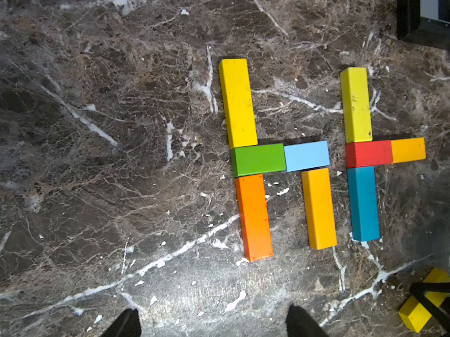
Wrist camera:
Q1. I'd like to know the width of the blue block at (361, 176).
A1. 34 mm

